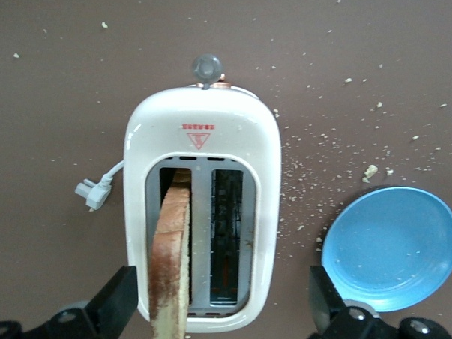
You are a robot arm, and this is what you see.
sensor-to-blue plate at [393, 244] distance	42.6 centimeters.
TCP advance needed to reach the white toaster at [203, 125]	5.9 centimeters.
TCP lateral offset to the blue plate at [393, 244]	23.4 centimeters right.
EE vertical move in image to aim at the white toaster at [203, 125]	Up.
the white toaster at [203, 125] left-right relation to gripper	Left.
